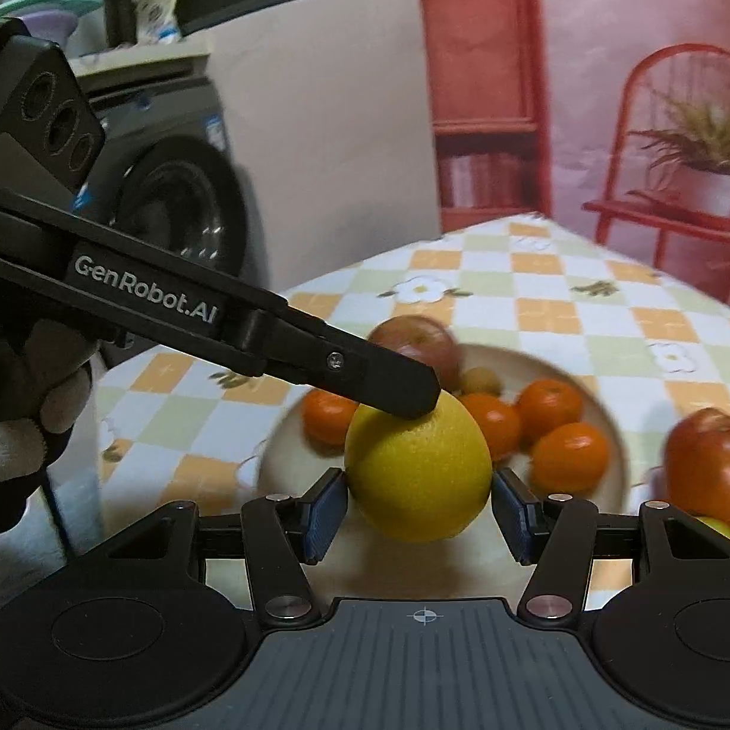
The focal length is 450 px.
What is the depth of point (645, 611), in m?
0.050
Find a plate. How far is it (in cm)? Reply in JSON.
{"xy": [365, 565], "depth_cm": 20.0}
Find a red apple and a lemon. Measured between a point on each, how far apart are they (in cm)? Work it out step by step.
Red apple: pixel (415, 336), depth ≈ 25.3 cm
Lemon: pixel (418, 478), depth ≈ 13.2 cm
Offset in the image plane ≈ 5.3 cm
Depth offset = 25.3 - 13.2 = 12.1 cm
Distance = √(offset in the image plane² + depth offset²) = √(5.3² + 12.1²) = 13.2 cm
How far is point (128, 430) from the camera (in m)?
0.294
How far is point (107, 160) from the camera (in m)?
0.675
